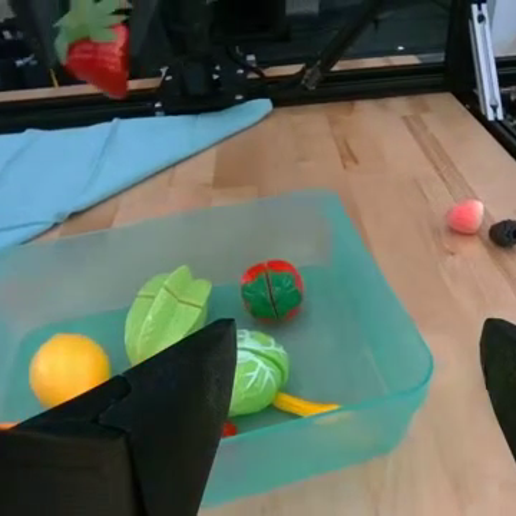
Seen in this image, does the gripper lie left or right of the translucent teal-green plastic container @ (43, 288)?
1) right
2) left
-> 1) right
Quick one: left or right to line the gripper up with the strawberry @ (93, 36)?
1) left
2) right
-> 1) left
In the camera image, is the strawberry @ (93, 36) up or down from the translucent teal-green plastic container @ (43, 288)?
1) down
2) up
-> 2) up
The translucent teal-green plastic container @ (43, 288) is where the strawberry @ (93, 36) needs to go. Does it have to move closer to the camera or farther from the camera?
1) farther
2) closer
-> 1) farther
